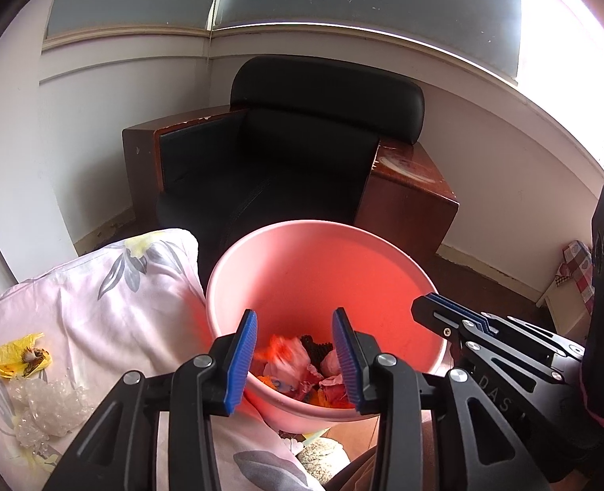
The surface at [259, 213] sits 0.592 meters from the camera.
The surface at [404, 187] sits 0.395 meters from the camera.
The surface at [204, 345] sits 0.178 meters from the camera.
The surface at [213, 165] sits 0.796 meters from the camera.
The surface at [140, 319] sits 0.183 meters from the camera.
